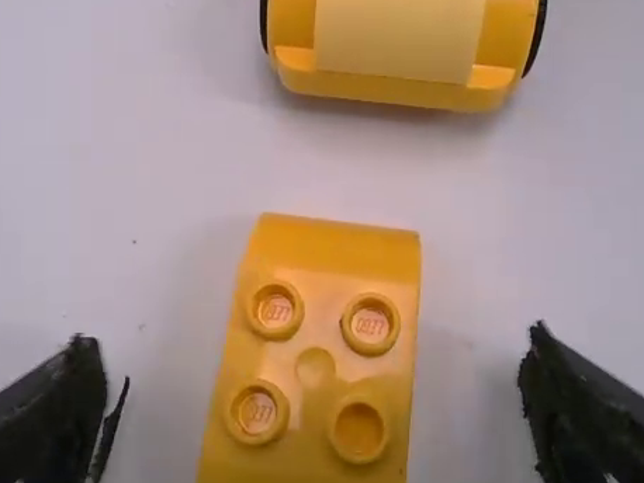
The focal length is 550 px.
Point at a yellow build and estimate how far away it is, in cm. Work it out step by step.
Position in the image: (308, 423)
Endpoints: (224, 357), (412, 370)
Size in the image = √((412 - 224)² + (370 - 357)²) = 188 px
Real size ≈ 2.9 cm
Depth = focal length · real size / size in the image = 550 · 2.9 / 188 = 8.5 cm
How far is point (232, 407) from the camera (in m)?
0.08
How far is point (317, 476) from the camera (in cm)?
7.9
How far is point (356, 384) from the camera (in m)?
0.08
